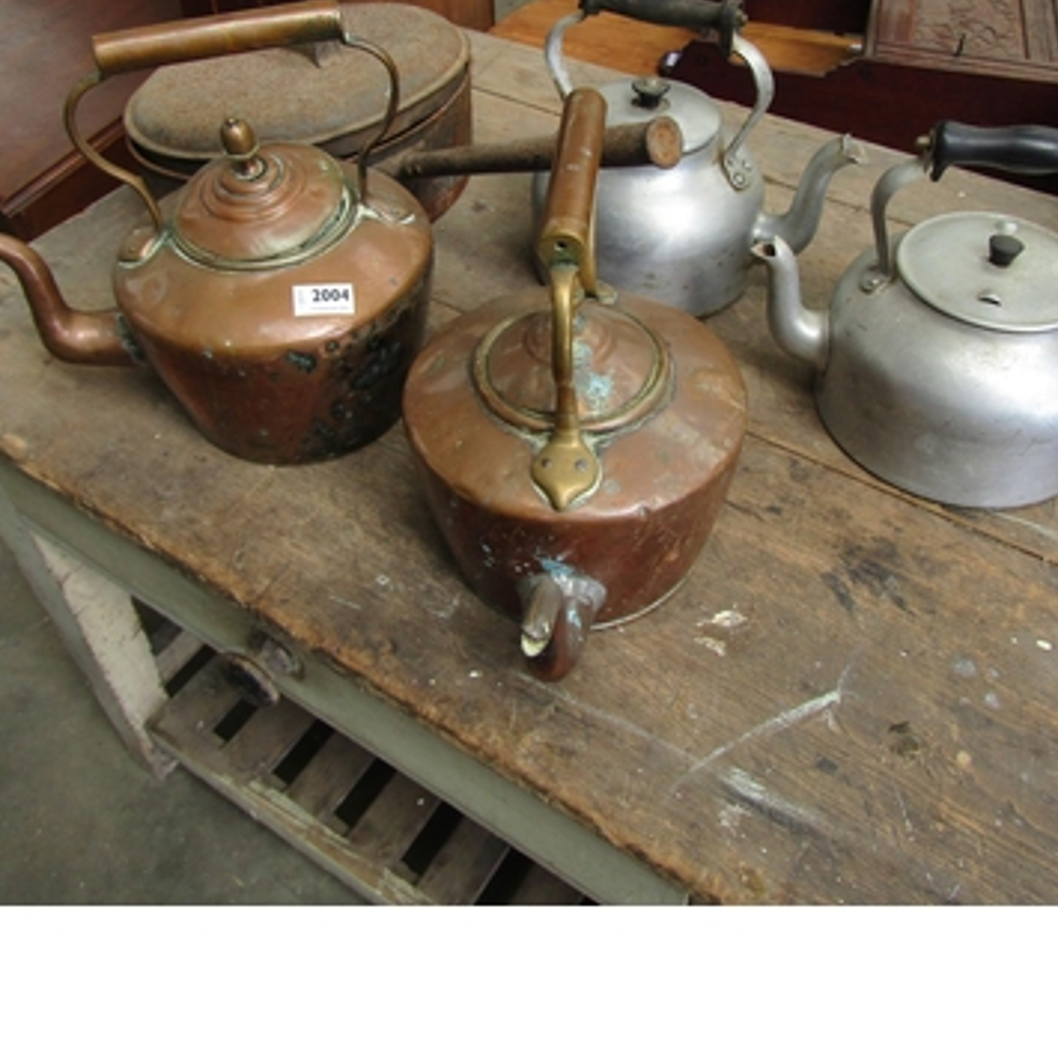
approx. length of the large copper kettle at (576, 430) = 12.5 inches
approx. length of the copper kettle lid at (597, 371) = 4.2 inches
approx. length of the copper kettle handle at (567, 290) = 8.3 inches
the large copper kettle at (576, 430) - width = 7.3 inches
